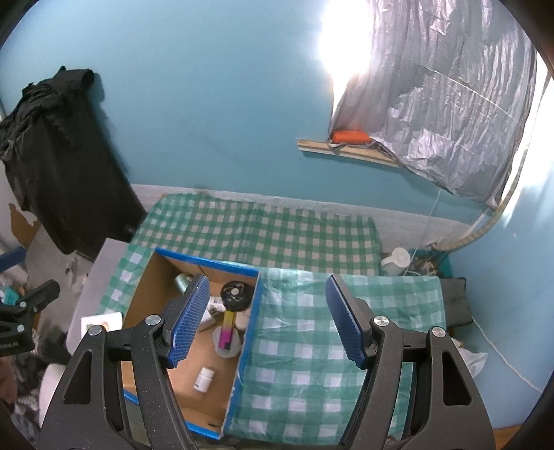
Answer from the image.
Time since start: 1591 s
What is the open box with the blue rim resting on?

A green and white checked cloth

in the picture how much farther away the point at (377, 169) is than the small bottle located at (204, 379)
(Unit: cm)

46.8cm

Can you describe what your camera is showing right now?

Your gripper's black fingers with blue pads are above a green and white checked surface, where an open box with a blue rim holds several small items, against a blue wall with a silvery sheet hanging at the upper right.

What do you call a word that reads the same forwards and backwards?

A word that reads the same in both directions is called a palindrome.

I'd like the distance from the camera to the point at (323, 120). (Unit: cm)

67.5cm

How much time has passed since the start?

1591 seconds

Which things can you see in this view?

I can see an open box of small items, a checked cloth, a silvery sheet, a dark cloth hanging on the left, a blue wall and black gripper fingers.

